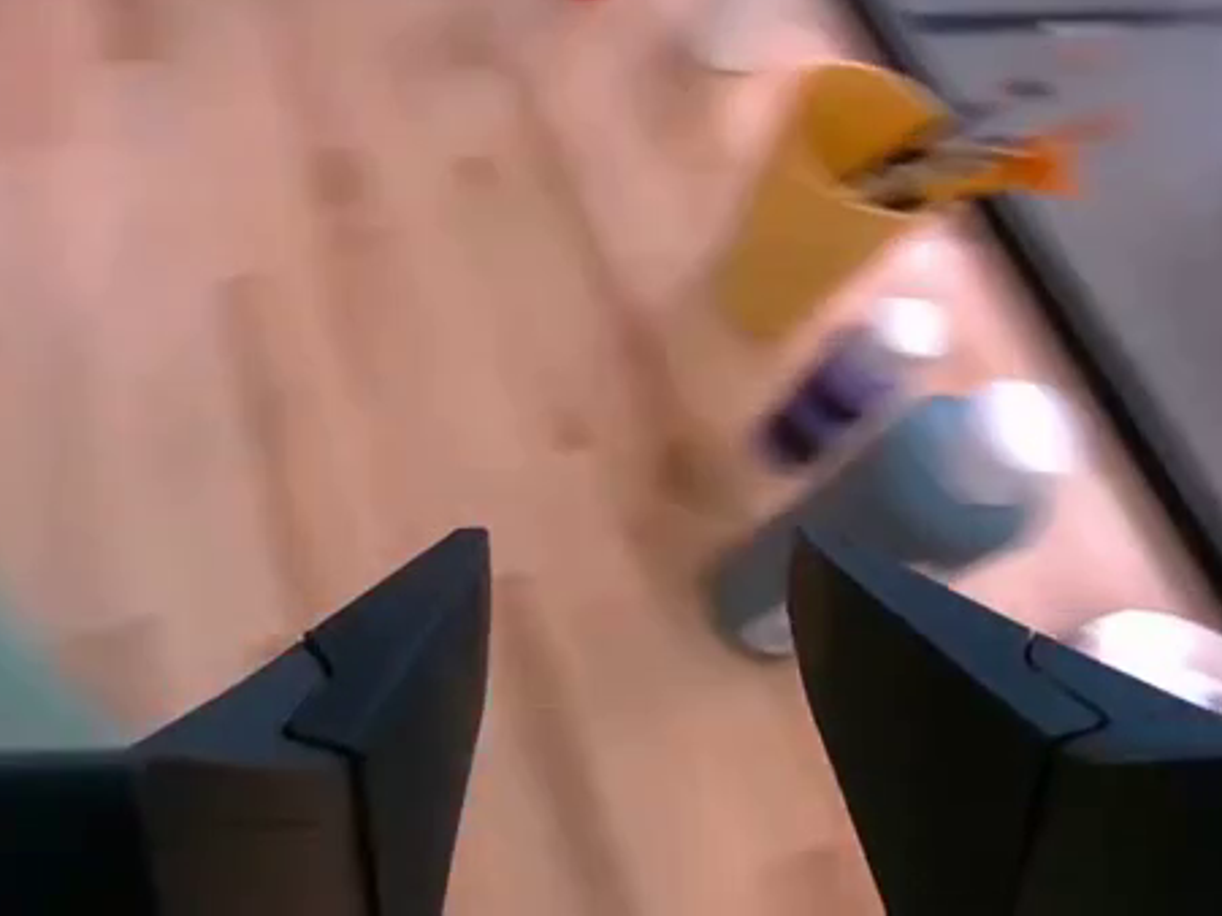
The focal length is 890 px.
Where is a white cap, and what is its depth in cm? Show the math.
Position in the image: (1017, 451)
Endpoints: (1010, 380), (1010, 502)
Size in the image = 502 - 380 = 122 px
Actual size ≈ 3.1 cm
Depth = focal length · actual size / size in the image = 890 · 3.1 / 122 = 22.6 cm
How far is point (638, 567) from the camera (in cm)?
35.4
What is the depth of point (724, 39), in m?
0.48
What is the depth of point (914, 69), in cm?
52.3
